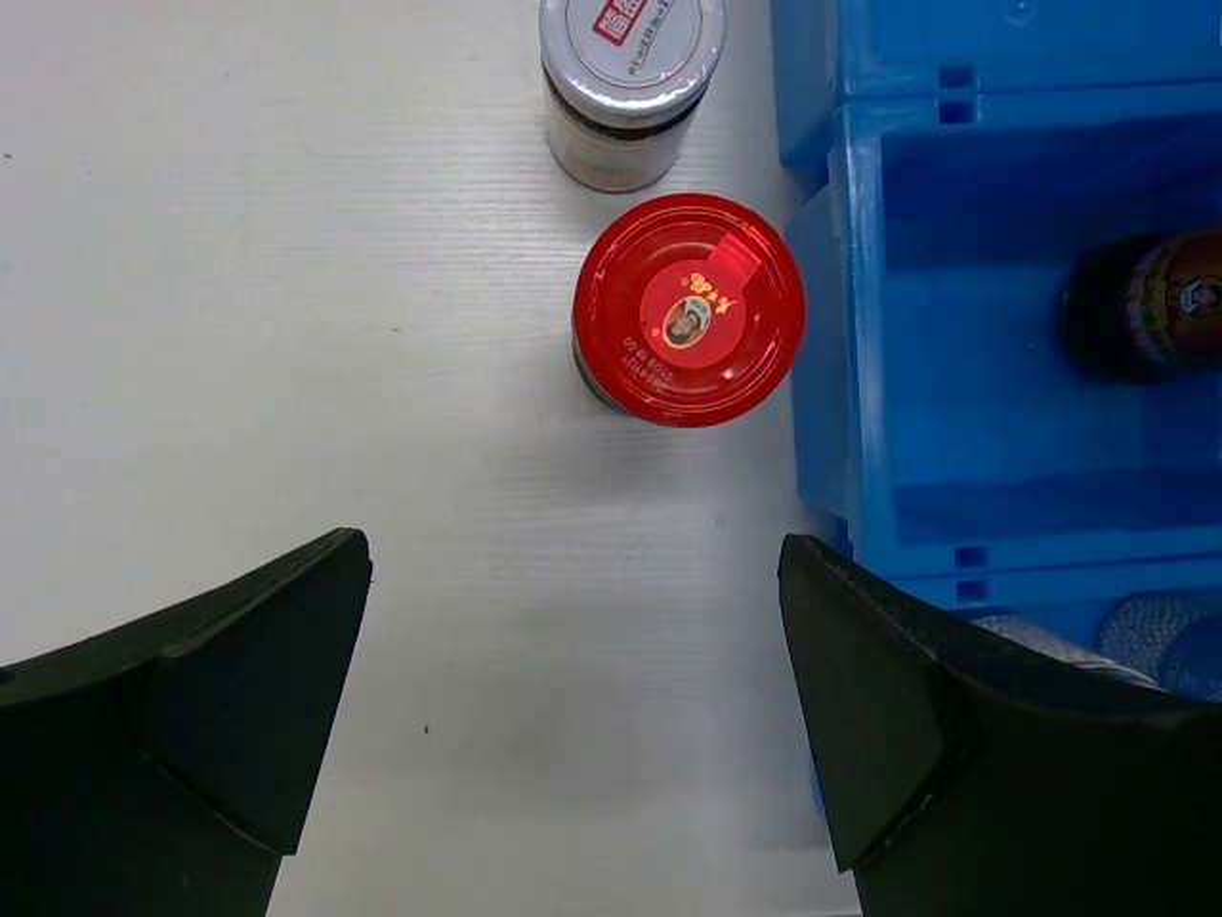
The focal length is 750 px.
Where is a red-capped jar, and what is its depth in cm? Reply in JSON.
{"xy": [690, 304], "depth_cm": 21.0}
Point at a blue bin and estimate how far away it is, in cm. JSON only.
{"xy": [842, 52], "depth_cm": 22.9}
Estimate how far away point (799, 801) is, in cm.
36.5
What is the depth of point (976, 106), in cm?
23.1
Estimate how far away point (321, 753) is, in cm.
12.9
